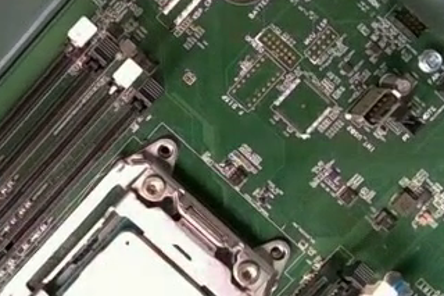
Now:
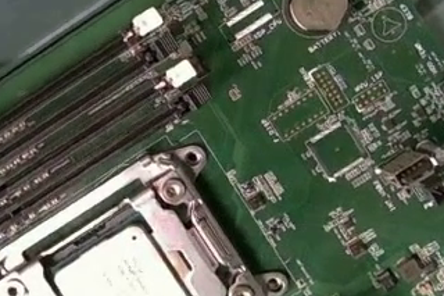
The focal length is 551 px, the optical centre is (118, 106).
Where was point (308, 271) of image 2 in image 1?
[307, 231]
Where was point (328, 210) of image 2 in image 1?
[310, 167]
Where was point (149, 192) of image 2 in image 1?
[130, 195]
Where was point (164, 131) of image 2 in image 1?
[130, 132]
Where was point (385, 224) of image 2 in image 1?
[368, 166]
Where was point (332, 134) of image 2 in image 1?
[294, 92]
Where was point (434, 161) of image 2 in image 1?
[397, 93]
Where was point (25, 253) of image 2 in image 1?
[29, 284]
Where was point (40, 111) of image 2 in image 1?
[7, 144]
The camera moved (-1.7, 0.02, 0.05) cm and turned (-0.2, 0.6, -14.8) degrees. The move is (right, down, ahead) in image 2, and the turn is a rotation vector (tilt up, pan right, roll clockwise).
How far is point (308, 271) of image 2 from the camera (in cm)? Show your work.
Match in image 1: (307, 231)
Lens distortion: small
With the camera's turn undone = (307, 231) rotated by (0.2, -0.6, 14.8) degrees = (263, 272)
Disparity in x = 263 - 308 = -45 px
Pixels from centre = 263 - 118 = 145 px
Depth = (focal length · move right - pixels from centre · move ahead) / disparity = (551 · (-1.7) - 145 · 0.05) / (-45) = (-936.7 - 7.25) / (-45) = -943.95 / (-45) = 21.0 cm
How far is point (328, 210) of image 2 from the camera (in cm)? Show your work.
Match in image 1: (310, 167)
Lens distortion: small
With the camera's turn undone = (310, 167) rotated by (0.2, -0.6, 14.8) degrees = (282, 211)
Disparity in x = 282 - 328 = -46 px
Pixels from centre = 282 - 118 = 164 px
Depth = (focal length · move right - pixels from centre · move ahead) / disparity = (551 · (-1.7) - 164 · 0.05) / (-46) = (-936.7 - 8.2) / (-46) = -944.9 / (-46) = 20.5 cm
